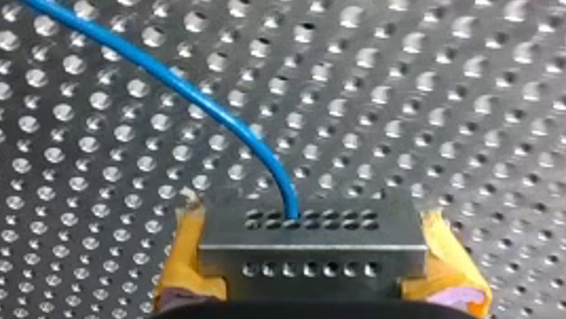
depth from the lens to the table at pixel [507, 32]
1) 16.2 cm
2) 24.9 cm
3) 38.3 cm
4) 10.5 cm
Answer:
2)
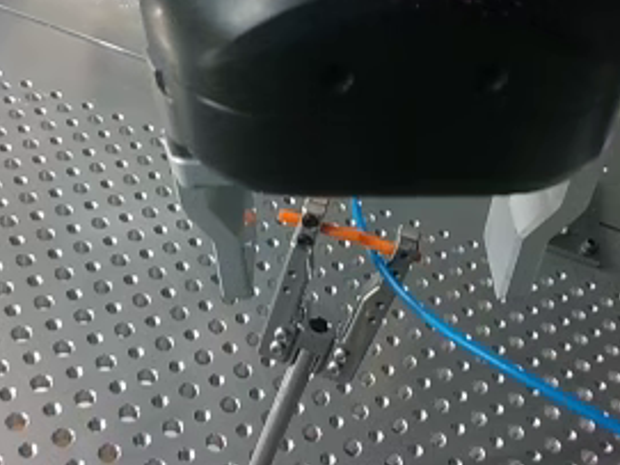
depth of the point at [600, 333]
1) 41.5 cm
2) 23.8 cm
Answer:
1)
